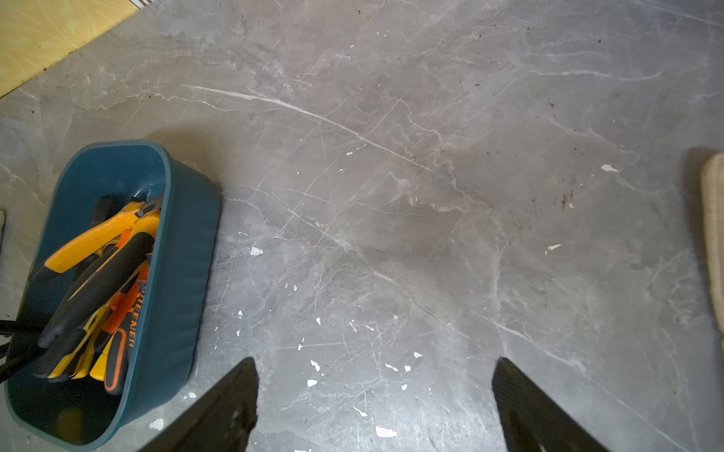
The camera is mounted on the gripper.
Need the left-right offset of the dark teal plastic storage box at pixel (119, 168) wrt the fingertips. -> Best guess: 284 mm left.
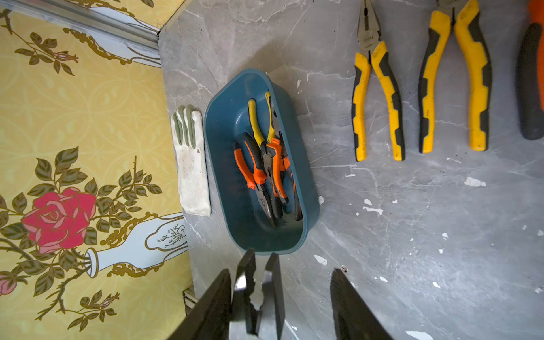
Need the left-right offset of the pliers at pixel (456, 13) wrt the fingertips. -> Best guess: 160 mm right.
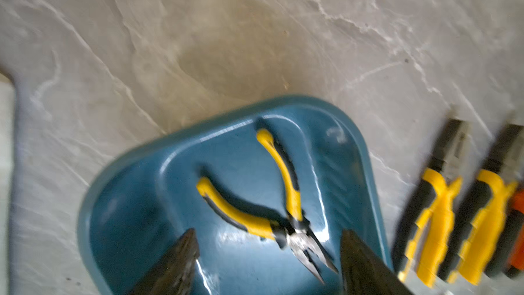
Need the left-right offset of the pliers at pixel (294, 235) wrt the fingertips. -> Best guess: 27 mm right.
